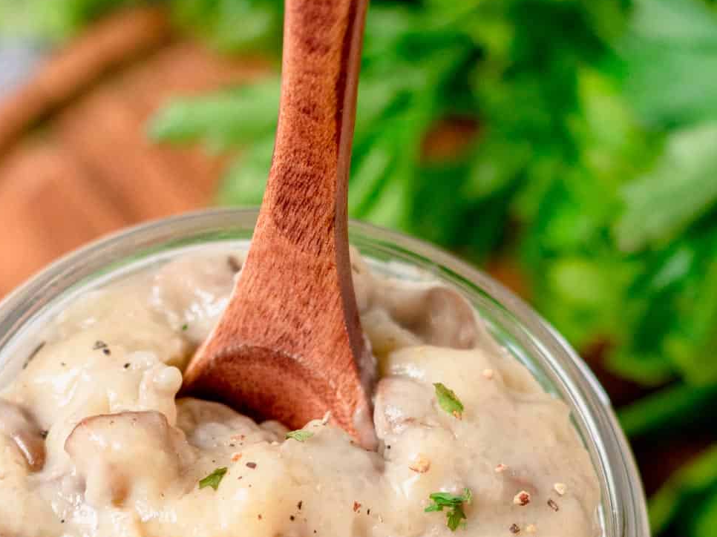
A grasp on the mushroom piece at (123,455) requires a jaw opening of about 0.012 m.
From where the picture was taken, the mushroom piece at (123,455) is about 0.236 m away.
